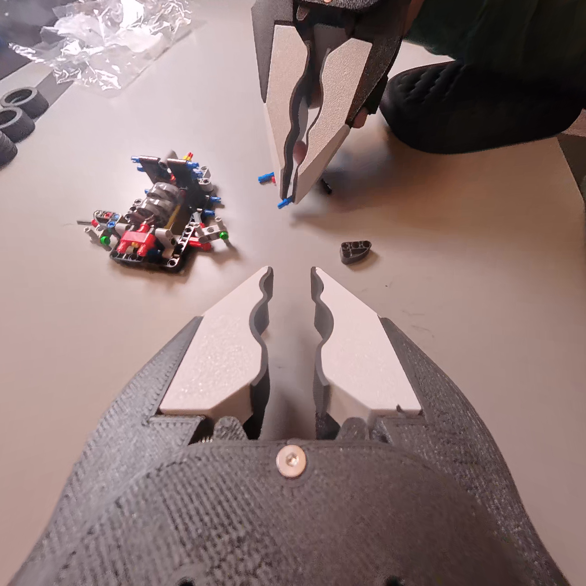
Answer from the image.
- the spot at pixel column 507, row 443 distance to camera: 14 cm
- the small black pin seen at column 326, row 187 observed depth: 22 cm
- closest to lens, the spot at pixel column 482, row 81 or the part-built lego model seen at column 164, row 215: the part-built lego model seen at column 164, row 215
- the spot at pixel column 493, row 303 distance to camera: 17 cm
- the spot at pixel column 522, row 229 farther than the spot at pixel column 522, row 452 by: 6 cm
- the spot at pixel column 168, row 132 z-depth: 27 cm
